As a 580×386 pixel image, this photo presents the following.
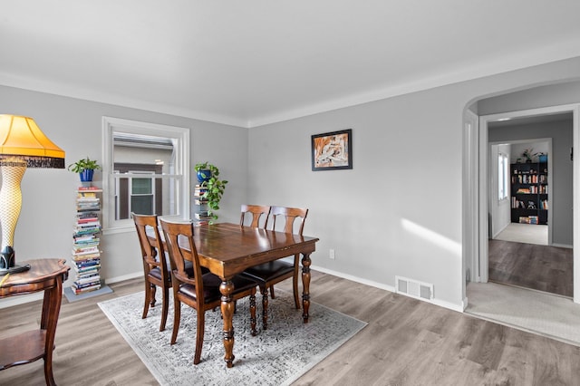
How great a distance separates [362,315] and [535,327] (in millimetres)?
1434

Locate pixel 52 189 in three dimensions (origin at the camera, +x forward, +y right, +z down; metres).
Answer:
(3.26, -2.59, -0.03)

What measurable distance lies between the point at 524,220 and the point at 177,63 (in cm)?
948

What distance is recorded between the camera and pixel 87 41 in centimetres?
228

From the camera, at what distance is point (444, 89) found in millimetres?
2998

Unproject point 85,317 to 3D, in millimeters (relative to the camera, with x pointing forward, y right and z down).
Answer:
(2768, -1891, 1153)

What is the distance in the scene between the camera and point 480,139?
371 centimetres

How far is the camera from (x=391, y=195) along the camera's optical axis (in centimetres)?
345

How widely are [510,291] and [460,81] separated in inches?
94.9

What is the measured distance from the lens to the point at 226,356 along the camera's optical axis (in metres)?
2.02

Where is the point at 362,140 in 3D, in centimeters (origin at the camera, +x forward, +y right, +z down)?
(370, 90, -64)

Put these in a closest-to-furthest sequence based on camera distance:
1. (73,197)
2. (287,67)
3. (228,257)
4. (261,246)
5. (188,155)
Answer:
(228,257)
(261,246)
(287,67)
(73,197)
(188,155)

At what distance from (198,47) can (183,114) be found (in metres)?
2.07

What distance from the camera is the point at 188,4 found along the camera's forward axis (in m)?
1.81

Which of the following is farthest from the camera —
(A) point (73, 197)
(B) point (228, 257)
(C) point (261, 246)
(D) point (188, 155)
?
(D) point (188, 155)

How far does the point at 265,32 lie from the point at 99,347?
2673 mm

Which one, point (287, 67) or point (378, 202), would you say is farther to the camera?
point (378, 202)

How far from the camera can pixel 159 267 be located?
2.47 m

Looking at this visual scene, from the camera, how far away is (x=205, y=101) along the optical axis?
3.93 m

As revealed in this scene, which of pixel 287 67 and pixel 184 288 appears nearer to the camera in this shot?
pixel 184 288

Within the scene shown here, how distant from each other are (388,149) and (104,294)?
141 inches

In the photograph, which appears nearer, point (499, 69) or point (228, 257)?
point (228, 257)

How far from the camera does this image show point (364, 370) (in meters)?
2.01
